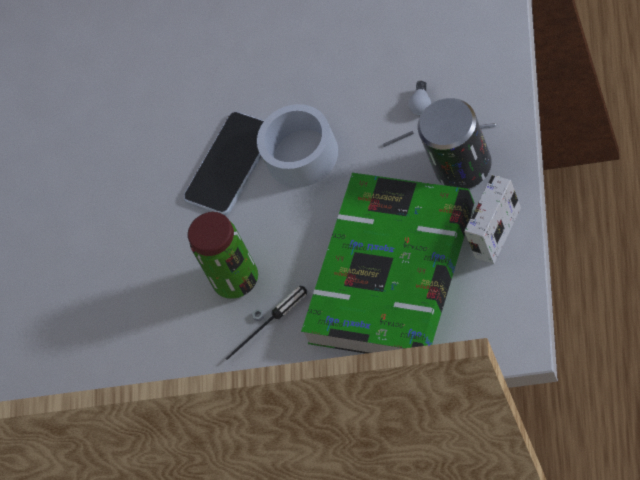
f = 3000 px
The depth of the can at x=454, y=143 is three hundred sixty-seven centimetres.
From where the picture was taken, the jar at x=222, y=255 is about three hundred sixty-eight centimetres away.
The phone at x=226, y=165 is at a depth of three hundred eighty-six centimetres.
